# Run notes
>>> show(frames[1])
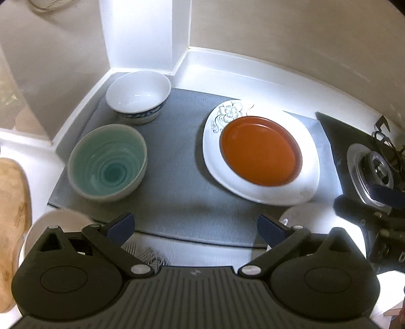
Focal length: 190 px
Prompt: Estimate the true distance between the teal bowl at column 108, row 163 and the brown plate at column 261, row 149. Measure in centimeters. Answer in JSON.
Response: {"estimate_cm": 27.6}

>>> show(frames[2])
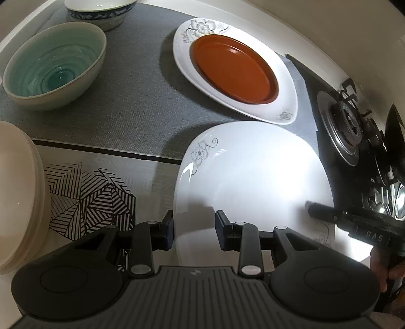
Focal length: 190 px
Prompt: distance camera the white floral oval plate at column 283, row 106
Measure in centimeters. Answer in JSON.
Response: {"estimate_cm": 26.5}

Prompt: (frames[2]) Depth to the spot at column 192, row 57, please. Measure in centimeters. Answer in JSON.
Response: {"estimate_cm": 23.2}

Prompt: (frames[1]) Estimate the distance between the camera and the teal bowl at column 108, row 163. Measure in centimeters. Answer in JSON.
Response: {"estimate_cm": 30.9}

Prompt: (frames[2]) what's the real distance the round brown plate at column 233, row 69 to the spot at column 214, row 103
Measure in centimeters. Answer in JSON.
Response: {"estimate_cm": 8.4}

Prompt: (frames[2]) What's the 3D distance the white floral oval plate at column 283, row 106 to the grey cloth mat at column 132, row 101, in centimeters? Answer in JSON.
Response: {"estimate_cm": 22.1}

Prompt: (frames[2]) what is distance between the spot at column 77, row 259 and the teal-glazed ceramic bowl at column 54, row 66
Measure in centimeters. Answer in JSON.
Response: {"estimate_cm": 22.1}

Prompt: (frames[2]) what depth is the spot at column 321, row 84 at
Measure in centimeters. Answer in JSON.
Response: {"estimate_cm": 39.4}

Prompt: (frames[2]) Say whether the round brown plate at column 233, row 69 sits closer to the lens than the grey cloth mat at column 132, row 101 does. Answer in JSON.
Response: {"estimate": false}

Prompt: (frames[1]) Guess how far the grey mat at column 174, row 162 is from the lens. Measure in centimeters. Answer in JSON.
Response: {"estimate_cm": 32.7}

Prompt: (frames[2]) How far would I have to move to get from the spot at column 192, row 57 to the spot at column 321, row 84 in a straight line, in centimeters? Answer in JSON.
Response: {"estimate_cm": 38.4}

